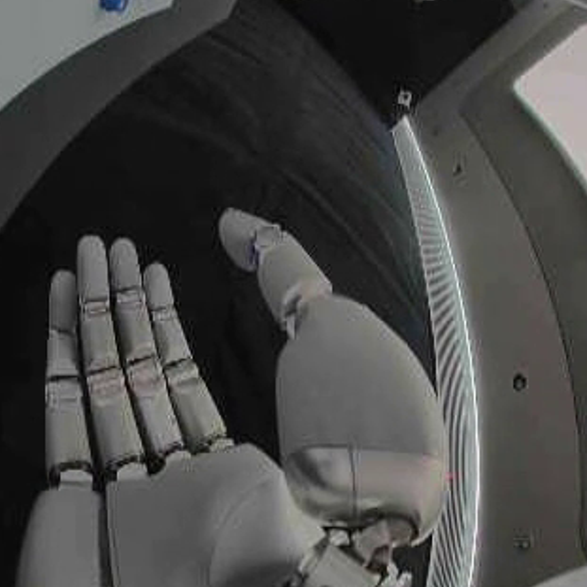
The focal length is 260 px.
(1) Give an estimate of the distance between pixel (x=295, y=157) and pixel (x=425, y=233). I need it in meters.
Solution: 1.585
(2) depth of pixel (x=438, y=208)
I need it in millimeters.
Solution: 2257
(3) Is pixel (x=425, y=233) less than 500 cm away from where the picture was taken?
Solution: Yes.
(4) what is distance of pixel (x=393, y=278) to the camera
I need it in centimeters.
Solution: 161.9
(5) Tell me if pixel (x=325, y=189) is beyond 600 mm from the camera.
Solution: Yes.
